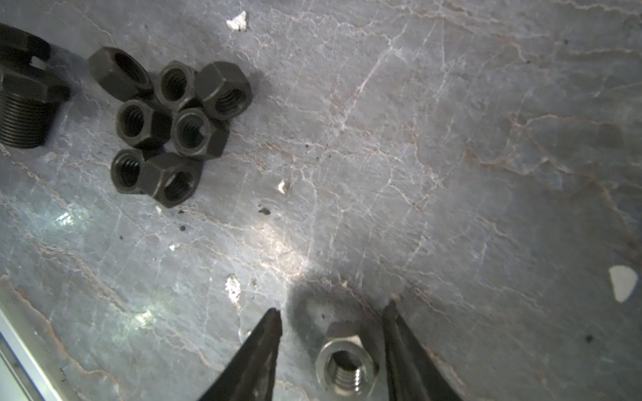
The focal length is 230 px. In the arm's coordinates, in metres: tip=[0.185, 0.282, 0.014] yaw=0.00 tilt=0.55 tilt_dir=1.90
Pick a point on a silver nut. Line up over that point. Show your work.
Silver nut: pixel (346, 365)
Where the gripper would land: (328, 319)
Error right in the image ~ 0.007 m
Error up in the image ~ -0.019 m
Image right, in the arm's axes = (cos(yaw), sin(yaw)) = (cos(0.00), sin(0.00)) = (1.000, 0.000)
Image up, in the arm's axes = (-sin(yaw), cos(yaw)) = (0.000, 1.000)
Move = error right * image right + error up * image up = 0.007 * (1.000, 0.000) + (-0.019) * (0.000, 1.000) = (0.007, -0.019) m
Goal = tip + move = (0.185, 0.282) + (0.007, -0.019) = (0.192, 0.263) m
Distance to move = sqrt(0.007**2 + (-0.019)**2) = 0.02025 m
Lined up to begin with (within 0.02 m)? 0.02025 >= 0.02, so no
